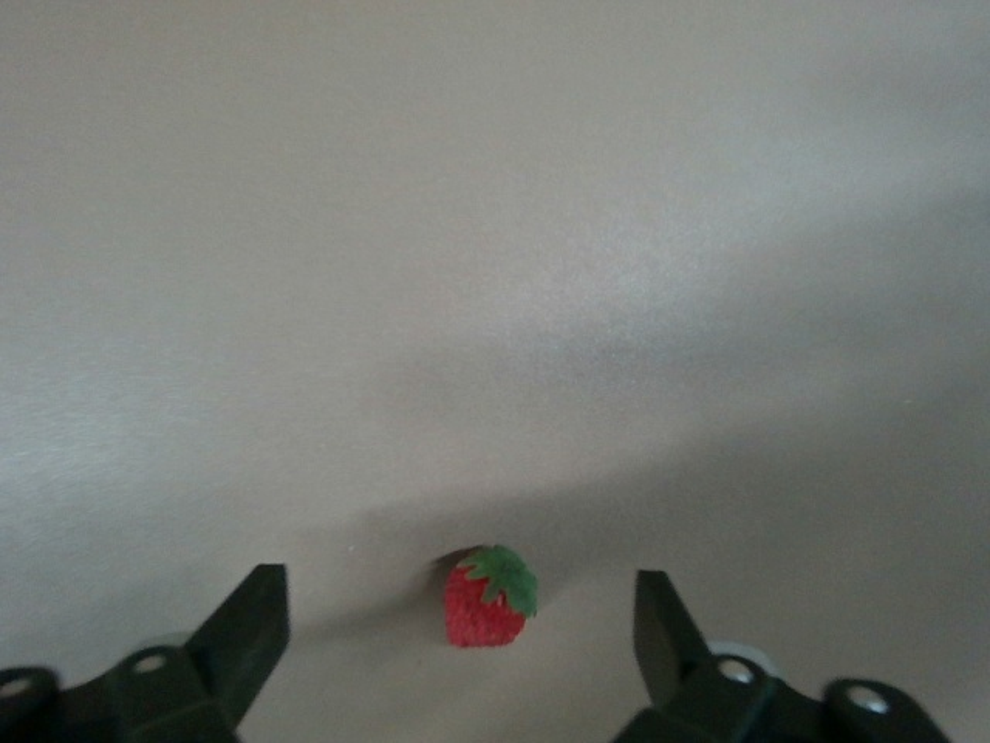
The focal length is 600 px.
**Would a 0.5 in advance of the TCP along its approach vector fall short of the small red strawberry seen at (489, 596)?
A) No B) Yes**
B)

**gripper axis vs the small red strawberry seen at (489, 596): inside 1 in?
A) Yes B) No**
A)

